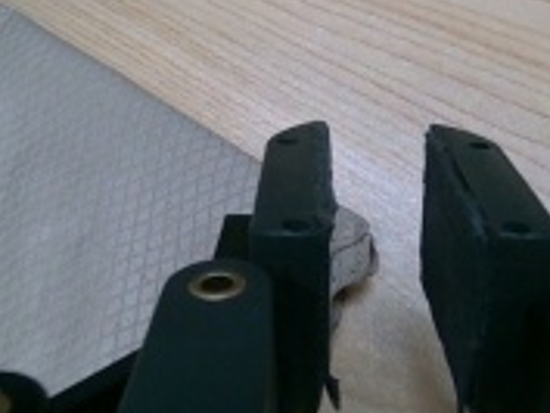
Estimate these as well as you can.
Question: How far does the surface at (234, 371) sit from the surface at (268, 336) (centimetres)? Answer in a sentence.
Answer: The straight-line distance between the surface at (268, 336) and the surface at (234, 371) is 0.6 centimetres.

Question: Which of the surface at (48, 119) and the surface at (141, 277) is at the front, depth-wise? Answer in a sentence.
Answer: Depth-wise, of the surface at (48, 119) and the surface at (141, 277), the nearer is the surface at (141, 277).

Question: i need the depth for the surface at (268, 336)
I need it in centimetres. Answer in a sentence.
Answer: The surface at (268, 336) appears at a camera distance of 6.6 centimetres.

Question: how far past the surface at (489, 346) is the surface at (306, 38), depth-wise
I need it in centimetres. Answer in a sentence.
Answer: The depth of the surface at (306, 38) exceeds that of the surface at (489, 346) by 8.9 centimetres.

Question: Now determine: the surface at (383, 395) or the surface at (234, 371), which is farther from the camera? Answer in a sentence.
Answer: Of the surface at (383, 395) and the surface at (234, 371), the one with the larger depth is the surface at (383, 395).

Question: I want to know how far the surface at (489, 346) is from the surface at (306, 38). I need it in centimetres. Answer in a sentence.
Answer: The direct distance between the surface at (489, 346) and the surface at (306, 38) works out to 10.6 centimetres.

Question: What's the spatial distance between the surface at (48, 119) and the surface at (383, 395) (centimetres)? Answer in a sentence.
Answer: As the crow flies, the surface at (48, 119) to the surface at (383, 395) is 10.1 centimetres.

